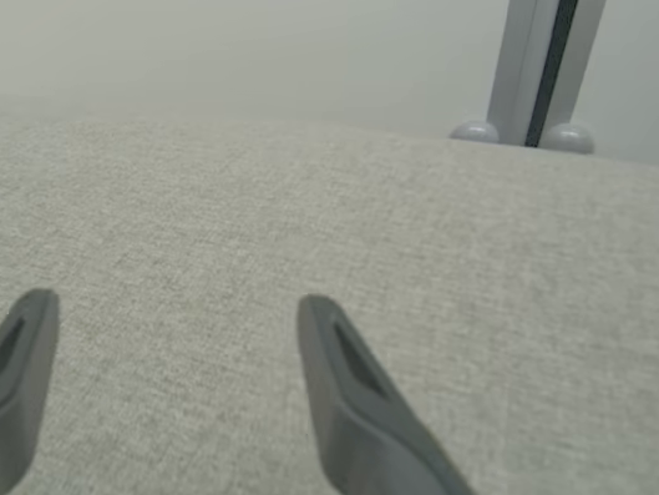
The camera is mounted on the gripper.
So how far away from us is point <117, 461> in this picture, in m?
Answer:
The distance between the lens and point <117, 461> is 0.125 m.
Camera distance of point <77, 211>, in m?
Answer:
Point <77, 211> is at a depth of 0.209 m.
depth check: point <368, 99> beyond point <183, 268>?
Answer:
Yes
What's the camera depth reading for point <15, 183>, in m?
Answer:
The distance from the camera to point <15, 183> is 0.227 m.
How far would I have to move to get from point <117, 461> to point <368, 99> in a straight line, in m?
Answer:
The distance from point <117, 461> to point <368, 99> is 0.493 m.
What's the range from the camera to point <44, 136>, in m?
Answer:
Point <44, 136> sits 0.274 m from the camera.
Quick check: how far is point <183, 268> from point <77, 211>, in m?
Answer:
Straight-line distance, point <183, 268> to point <77, 211>: 0.057 m.
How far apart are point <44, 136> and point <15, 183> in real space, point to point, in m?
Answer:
The straight-line distance between point <44, 136> and point <15, 183> is 0.055 m.
